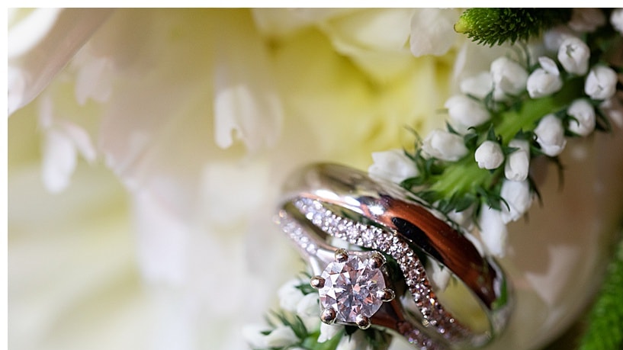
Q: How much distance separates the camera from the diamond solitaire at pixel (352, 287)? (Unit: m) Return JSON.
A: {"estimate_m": 0.082}
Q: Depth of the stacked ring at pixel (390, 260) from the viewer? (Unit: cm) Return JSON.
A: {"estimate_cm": 8.5}
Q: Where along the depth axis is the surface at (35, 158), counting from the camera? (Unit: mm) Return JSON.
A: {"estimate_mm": 108}
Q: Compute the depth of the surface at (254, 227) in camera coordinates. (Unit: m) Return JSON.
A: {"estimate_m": 0.102}
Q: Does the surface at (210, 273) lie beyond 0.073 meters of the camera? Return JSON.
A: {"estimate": true}
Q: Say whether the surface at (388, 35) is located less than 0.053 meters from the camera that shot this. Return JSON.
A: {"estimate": false}
